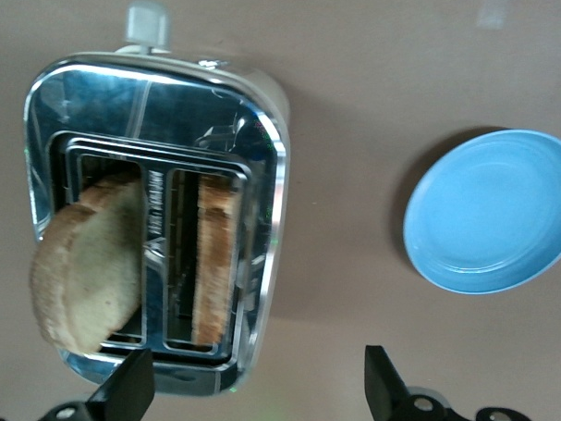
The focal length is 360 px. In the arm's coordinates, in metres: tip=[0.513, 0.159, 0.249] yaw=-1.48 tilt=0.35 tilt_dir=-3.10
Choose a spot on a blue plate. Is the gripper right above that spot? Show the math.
Blue plate: pixel (493, 211)
Where the gripper would land: (269, 263)
Gap right in the picture ≈ 0.247 m
Gap up in the picture ≈ -0.044 m, after correcting for the viewing angle (in raw pixels, the point is above the landing spot)
Picture right, in the arm's axes = (cos(yaw), sin(yaw)) = (cos(-1.48), sin(-1.48)) = (0.091, -0.996)
Picture up, in the arm's axes = (-sin(yaw), cos(yaw)) = (0.996, 0.091)
Move = gap right * picture right + gap up * picture up = 0.247 * (0.091, -0.996) + (-0.044) * (0.996, 0.091) = (-0.021, -0.250) m
New position = tip + move = (0.513, 0.159) + (-0.021, -0.250) = (0.492, -0.091) m
Distance to move = sqrt((-0.021)^2 + (-0.250)^2) = 0.251 m
Lined up (within 0.02 m)? 0.251 >= 0.02, so no
